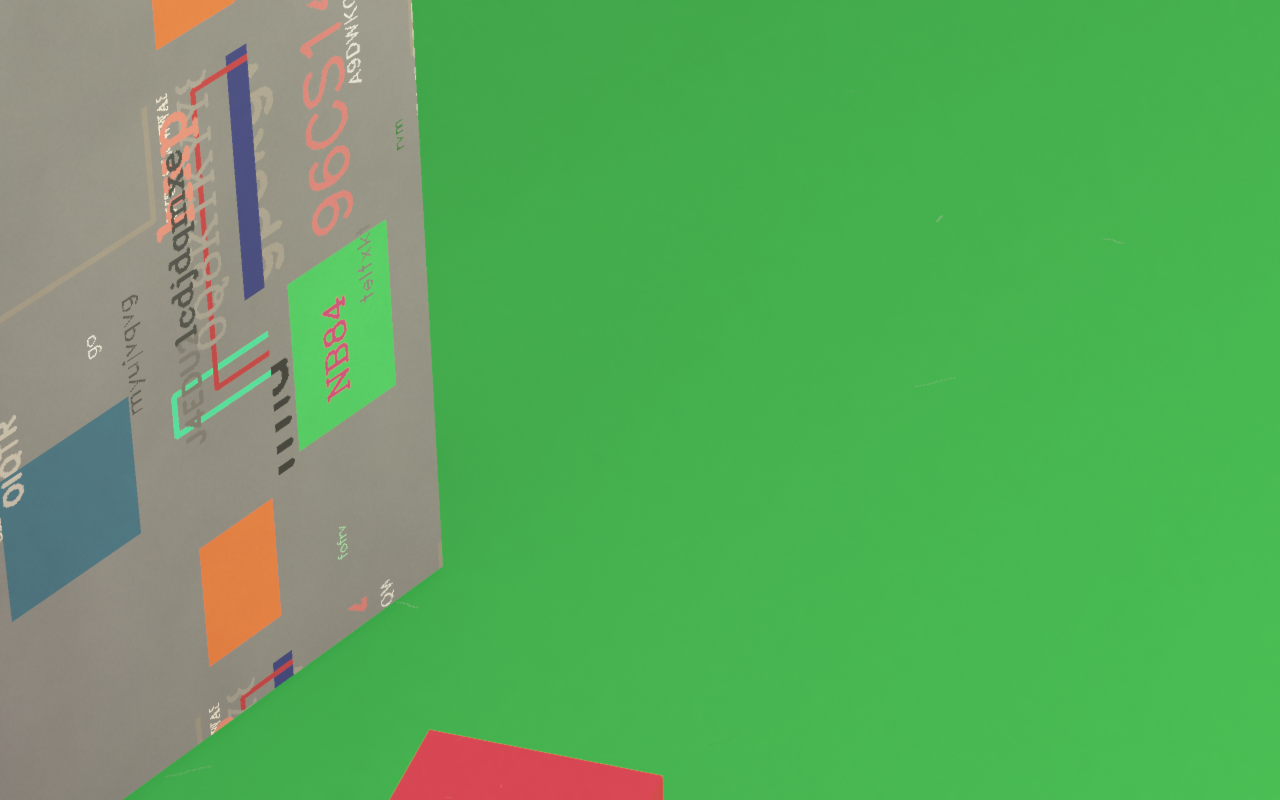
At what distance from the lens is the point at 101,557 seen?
1.222 meters

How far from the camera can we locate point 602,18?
4.964 ft

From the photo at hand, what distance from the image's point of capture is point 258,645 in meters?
1.279

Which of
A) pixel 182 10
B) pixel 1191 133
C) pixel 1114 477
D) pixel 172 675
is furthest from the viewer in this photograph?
pixel 1191 133

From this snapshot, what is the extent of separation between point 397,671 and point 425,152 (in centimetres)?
20.9

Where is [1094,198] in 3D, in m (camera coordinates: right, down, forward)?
(0.113, -0.050, 1.440)

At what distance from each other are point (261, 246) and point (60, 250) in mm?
64

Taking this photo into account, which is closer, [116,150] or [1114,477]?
[116,150]

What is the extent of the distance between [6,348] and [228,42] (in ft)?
0.259

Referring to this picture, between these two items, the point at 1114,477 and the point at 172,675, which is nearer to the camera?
the point at 172,675

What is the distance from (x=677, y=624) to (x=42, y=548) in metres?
0.168

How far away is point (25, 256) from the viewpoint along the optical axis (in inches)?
45.84

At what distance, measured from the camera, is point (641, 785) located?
1.182 meters

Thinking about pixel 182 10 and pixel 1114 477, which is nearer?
pixel 182 10

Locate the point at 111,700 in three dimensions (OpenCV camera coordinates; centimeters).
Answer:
(-11.3, 6.5, 124.3)

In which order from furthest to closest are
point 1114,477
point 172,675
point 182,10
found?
point 1114,477 > point 172,675 > point 182,10

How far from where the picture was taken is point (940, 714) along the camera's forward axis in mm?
1278

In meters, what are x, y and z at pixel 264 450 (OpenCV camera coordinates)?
(-0.081, 0.011, 1.253)

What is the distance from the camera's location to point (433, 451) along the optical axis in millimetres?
1304

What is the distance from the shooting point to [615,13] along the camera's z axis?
1.515 m

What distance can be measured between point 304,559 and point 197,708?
41 millimetres

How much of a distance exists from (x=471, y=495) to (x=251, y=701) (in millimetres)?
90

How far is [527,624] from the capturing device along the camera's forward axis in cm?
130.8
